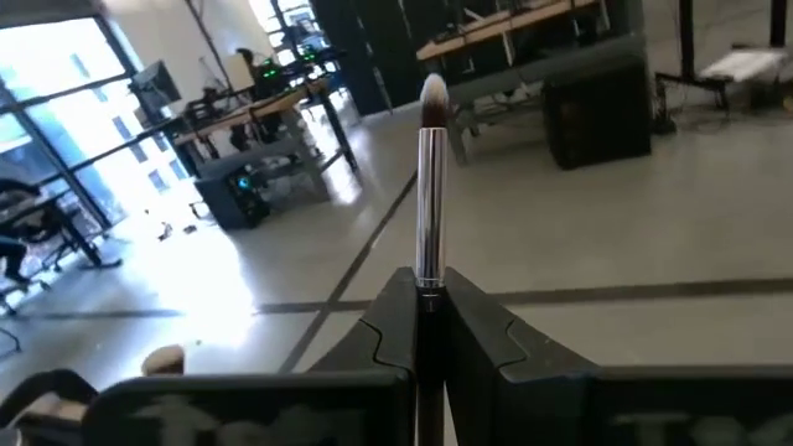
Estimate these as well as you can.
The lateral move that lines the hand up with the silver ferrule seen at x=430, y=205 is 0.2 cm left.
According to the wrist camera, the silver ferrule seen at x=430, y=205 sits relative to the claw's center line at 2.5 cm up.
